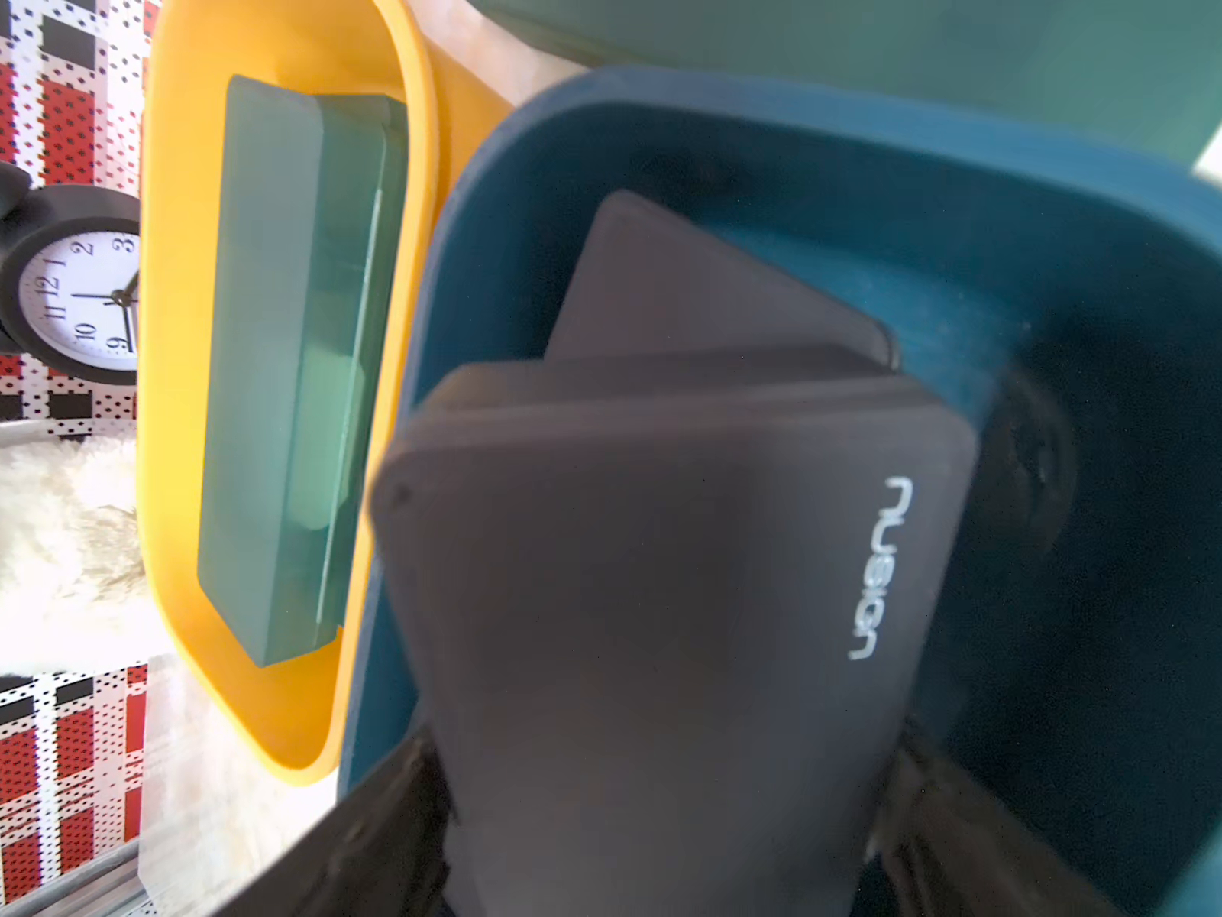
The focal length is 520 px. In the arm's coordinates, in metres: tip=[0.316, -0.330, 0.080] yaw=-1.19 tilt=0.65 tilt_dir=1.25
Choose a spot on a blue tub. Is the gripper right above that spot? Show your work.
Blue tub: pixel (1109, 568)
Spot straight below the gripper: (696, 705)
Offset right in the image: about 0.075 m
Offset up in the image: about 0.026 m
Image right, in the arm's axes = (cos(yaw), sin(yaw)) = (cos(-1.19), sin(-1.19)) = (0.372, -0.928)
Image up, in the arm's axes = (-sin(yaw), cos(yaw)) = (0.928, 0.372)
Move = offset right * image right + offset up * image up = 0.075 * (0.372, -0.928) + 0.026 * (0.928, 0.372) = (0.052, -0.060) m
Goal = tip + move = (0.316, -0.330) + (0.052, -0.060) = (0.368, -0.390) m
Length of the move = sqrt(0.052^2 + (-0.060)^2) = 0.079 m
Lined up (within 0.02 m)? 0.079 >= 0.02, so no
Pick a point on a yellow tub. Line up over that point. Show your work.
Yellow tub: pixel (310, 46)
Spot straight below the gripper: (696, 705)
Offset right in the image: about -0.163 m
Offset up in the image: about 0.183 m
Image right, in the arm's axes = (cos(yaw), sin(yaw)) = (cos(-1.19), sin(-1.19)) = (0.372, -0.928)
Image up, in the arm's axes = (-sin(yaw), cos(yaw)) = (0.928, 0.372)
Move = offset right * image right + offset up * image up = -0.163 * (0.372, -0.928) + 0.183 * (0.928, 0.372) = (0.109, 0.219) m
Goal = tip + move = (0.316, -0.330) + (0.109, 0.219) = (0.425, -0.111) m
Length of the move = sqrt(0.109^2 + 0.219^2) = 0.245 m
Lined up already (within 0.02 m)? 0.245 >= 0.02, so no
